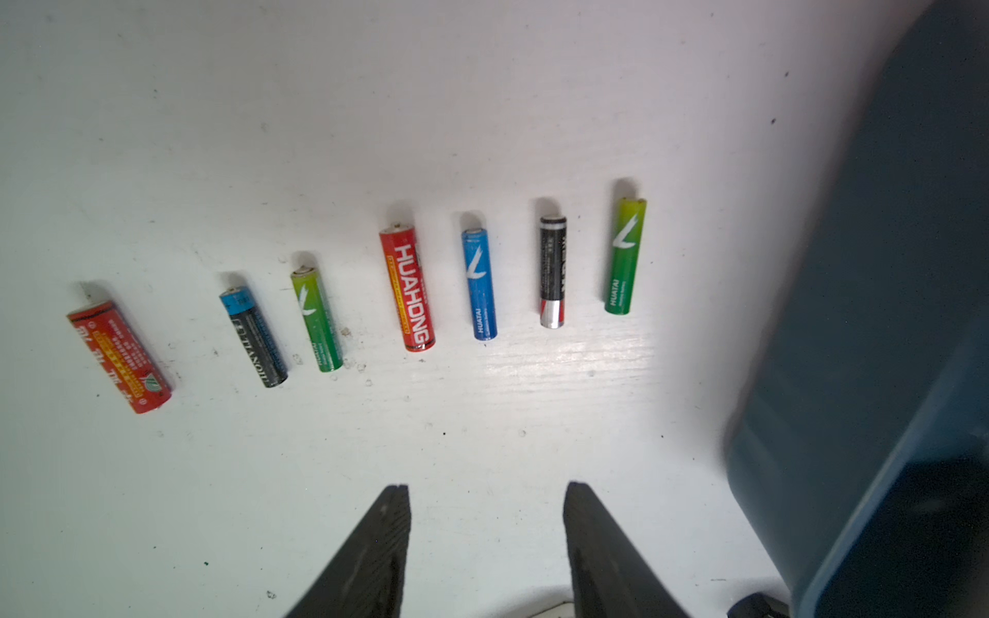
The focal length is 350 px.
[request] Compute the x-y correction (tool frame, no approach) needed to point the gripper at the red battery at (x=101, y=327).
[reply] left: 16.0 cm, up: 1.6 cm
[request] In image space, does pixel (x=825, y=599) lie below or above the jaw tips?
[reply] below
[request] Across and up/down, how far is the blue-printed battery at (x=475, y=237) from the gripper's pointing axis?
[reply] left: 0.6 cm, up: 5.0 cm
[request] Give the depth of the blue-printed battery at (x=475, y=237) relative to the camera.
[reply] approximately 13.1 cm
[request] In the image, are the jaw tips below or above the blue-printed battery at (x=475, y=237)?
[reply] below
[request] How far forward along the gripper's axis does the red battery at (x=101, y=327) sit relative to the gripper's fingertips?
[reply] approximately 6.1 cm
